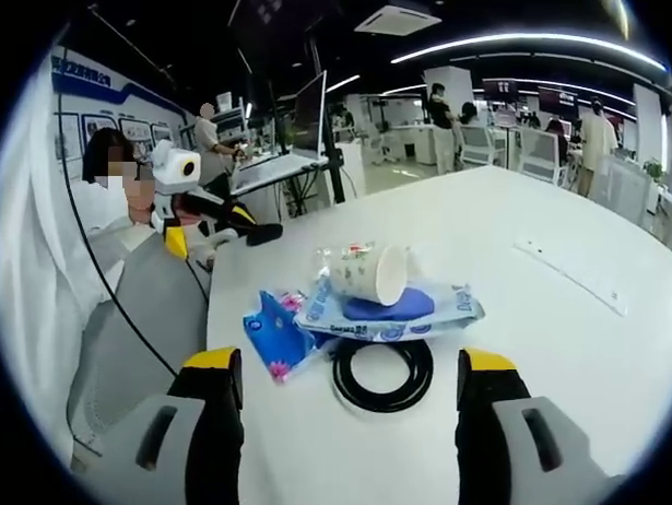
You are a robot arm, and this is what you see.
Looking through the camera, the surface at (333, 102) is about 4.64 m away.
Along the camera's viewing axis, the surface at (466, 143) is 2.39 m out.
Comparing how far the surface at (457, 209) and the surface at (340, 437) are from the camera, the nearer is the surface at (340, 437).
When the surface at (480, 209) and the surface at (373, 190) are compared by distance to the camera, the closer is the surface at (480, 209).
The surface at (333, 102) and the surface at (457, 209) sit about 5.36 m from each other.
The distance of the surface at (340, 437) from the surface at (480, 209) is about 0.59 m.
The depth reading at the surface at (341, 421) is 0.19 m.
